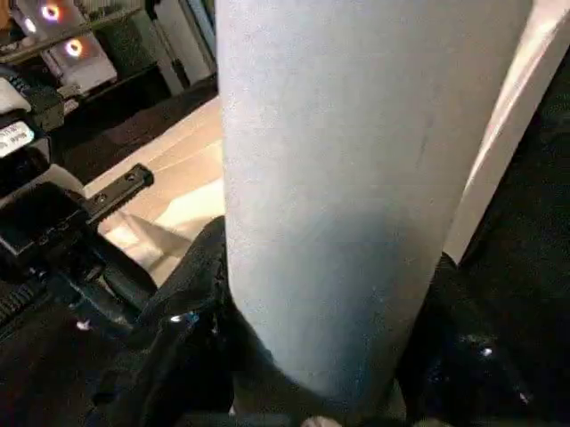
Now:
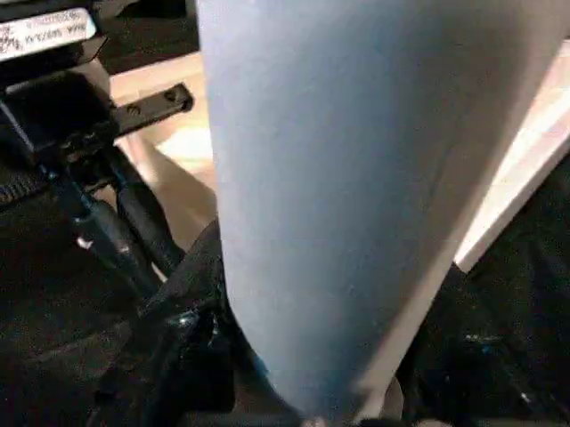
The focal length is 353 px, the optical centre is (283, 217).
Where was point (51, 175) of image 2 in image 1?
[41, 274]
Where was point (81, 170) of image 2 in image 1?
[64, 260]
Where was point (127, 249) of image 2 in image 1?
[121, 318]
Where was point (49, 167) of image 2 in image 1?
[37, 267]
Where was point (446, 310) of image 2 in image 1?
on the gripper
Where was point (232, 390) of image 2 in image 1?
on the gripper
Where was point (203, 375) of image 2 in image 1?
on the gripper
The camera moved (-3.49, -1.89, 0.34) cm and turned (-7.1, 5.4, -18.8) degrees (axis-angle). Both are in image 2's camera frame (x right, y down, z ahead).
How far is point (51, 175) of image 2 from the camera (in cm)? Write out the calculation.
Match in image 1: (41, 274)
Lens distortion: small
Corrected for the turn = (41, 274) rotated by (7.1, -5.4, 18.8) degrees = (-10, 141)
Parallax in x = -10 − 51 = -61 px
Pixels from centre = -10 − 283 = -293 px
Depth = (focal length × move right − pixels from centre × move ahead) / parallax = (353 × (-3.49) − (-293) × 0.34) / (-61) = (-1231.97 − (-99.62)) / (-61) = -1132.35 / (-61) = 18.6 cm
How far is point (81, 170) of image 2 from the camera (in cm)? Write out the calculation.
Match in image 1: (64, 260)
Lens distortion: small
Corrected for the turn = (64, 260) rotated by (7.1, -5.4, 18.8) degrees = (19, 135)
Parallax in x = 19 − 81 = -62 px
Pixels from centre = 19 − 283 = -264 px
Depth = (focal length × move right − pixels from centre × move ahead) / parallax = (353 × (-3.49) − (-264) × 0.34) / (-62) = (-1231.97 − (-89.76)) / (-62) = -1142.21 / (-62) = 18.4 cm
